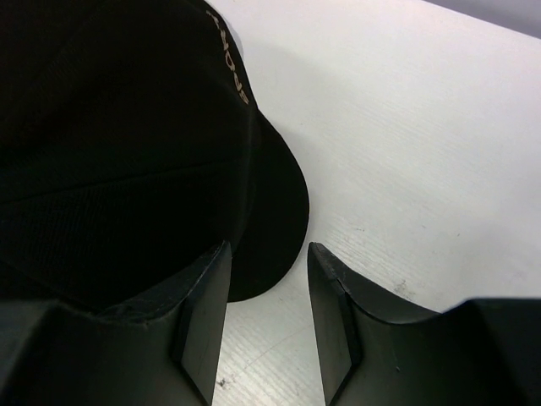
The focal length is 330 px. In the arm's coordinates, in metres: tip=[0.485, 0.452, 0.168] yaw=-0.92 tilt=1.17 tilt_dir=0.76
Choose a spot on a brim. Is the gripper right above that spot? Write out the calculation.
Brim: at (269, 247)
Spot straight below the gripper: (309, 272)
Offset right in the picture ~ -0.030 m
Offset up in the picture ~ 0.019 m
Picture right, in the arm's axes = (cos(yaw), sin(yaw)) = (cos(-0.92), sin(-0.92)) = (0.606, -0.796)
Picture up, in the arm's axes = (-sin(yaw), cos(yaw)) = (0.796, 0.606)
Move = offset right * picture right + offset up * picture up = -0.030 * (0.606, -0.796) + 0.019 * (0.796, 0.606) = (-0.003, 0.035) m
New position = tip + move = (0.485, 0.452) + (-0.003, 0.035) = (0.482, 0.487) m
Distance to move = sqrt((-0.003)**2 + 0.035**2) = 0.035 m
Lined up (within 0.02 m)? 0.035 >= 0.02, so no
